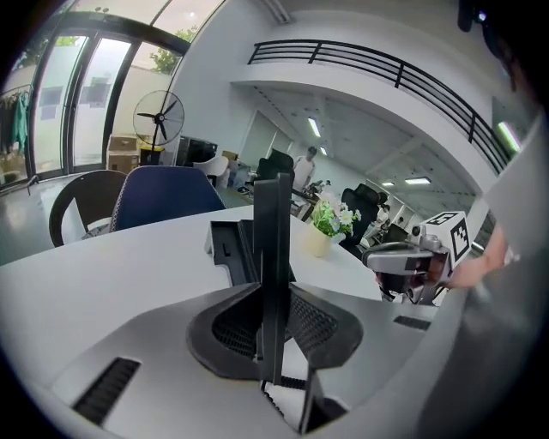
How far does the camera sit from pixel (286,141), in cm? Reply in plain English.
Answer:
In this image, the depth of pixel (286,141) is roughly 501.6 centimeters.
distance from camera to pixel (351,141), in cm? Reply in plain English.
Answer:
In camera coordinates, pixel (351,141) has a depth of 306.8 centimeters.
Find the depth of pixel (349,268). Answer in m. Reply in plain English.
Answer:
The camera sees pixel (349,268) at a depth of 0.386 meters.
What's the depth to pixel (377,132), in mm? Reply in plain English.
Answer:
From the lens, pixel (377,132) is about 2015 millimeters away.
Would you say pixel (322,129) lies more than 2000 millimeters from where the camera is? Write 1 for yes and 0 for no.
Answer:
1
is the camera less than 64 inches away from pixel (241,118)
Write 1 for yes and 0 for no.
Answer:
0
